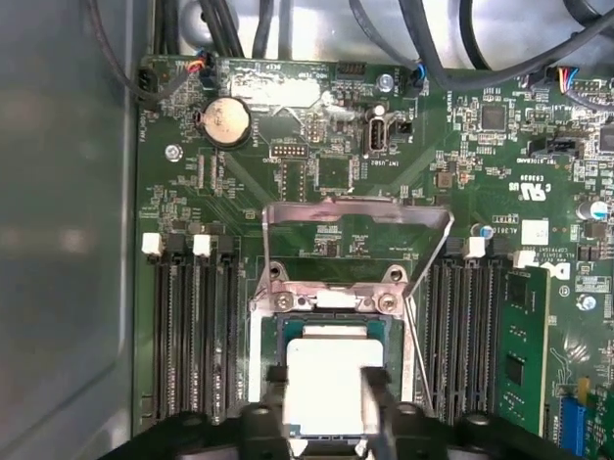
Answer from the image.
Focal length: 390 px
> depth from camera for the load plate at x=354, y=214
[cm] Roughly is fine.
18 cm
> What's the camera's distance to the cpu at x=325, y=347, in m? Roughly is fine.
0.16 m
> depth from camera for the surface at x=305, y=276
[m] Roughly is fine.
0.18 m
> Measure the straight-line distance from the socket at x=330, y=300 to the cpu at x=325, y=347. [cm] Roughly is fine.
2 cm
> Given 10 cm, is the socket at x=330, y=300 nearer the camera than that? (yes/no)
no
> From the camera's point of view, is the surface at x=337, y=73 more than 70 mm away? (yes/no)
yes
